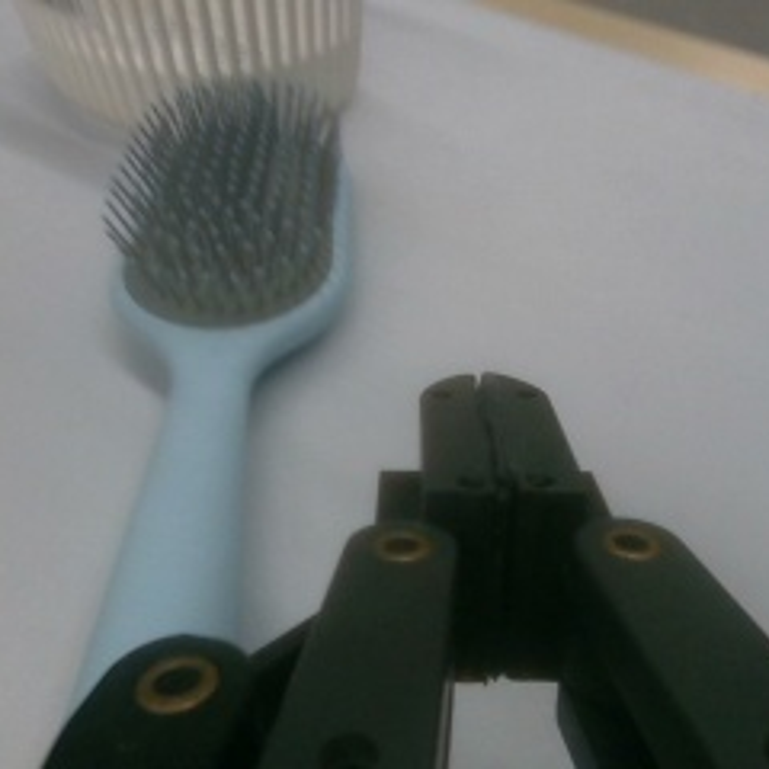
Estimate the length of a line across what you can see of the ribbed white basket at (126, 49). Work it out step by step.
Actual span ≈ 12.9 cm
Edges: (43, 62), (357, 62)
Span in the image = 357 - 43 = 314 px
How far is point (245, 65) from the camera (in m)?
0.262
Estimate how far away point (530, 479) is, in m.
0.078
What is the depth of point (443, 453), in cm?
8.3
